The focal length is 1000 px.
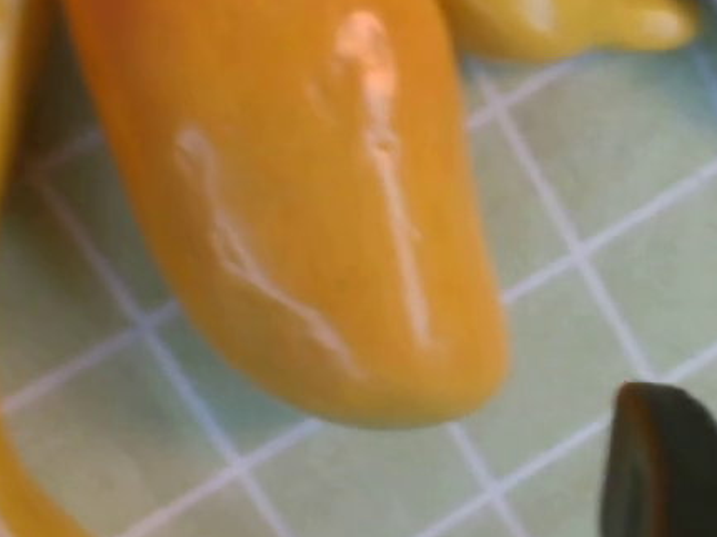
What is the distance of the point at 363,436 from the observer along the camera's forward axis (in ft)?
0.75

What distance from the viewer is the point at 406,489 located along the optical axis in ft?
0.77

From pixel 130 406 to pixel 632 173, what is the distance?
0.12 meters

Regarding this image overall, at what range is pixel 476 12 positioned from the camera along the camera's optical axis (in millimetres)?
191

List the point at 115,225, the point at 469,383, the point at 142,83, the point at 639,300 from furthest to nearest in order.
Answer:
the point at 639,300, the point at 115,225, the point at 469,383, the point at 142,83

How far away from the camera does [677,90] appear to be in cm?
22.8

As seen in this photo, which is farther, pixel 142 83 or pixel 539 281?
pixel 539 281

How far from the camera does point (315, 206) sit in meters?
0.16

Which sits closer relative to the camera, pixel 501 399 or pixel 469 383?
pixel 469 383

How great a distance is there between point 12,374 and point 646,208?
145 mm

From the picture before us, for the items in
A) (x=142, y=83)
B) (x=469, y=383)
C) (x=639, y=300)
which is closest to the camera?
(x=142, y=83)

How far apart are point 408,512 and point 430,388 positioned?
0.07 metres

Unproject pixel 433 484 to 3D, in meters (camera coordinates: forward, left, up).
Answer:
(0.234, -0.017, -0.050)

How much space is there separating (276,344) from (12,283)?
7.2 centimetres

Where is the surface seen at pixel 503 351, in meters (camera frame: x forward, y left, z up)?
(0.192, -0.028, -0.016)

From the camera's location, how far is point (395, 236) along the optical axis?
6.62 inches

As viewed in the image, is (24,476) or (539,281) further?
(539,281)

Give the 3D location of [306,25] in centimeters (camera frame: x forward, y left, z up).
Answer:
(15.9, 0.8, 3.9)

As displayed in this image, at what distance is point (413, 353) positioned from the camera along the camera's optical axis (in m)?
0.17

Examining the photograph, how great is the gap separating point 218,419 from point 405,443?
4.3 cm

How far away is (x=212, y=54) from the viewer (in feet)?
0.52

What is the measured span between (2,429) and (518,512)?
0.12 meters

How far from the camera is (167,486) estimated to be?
0.22 meters
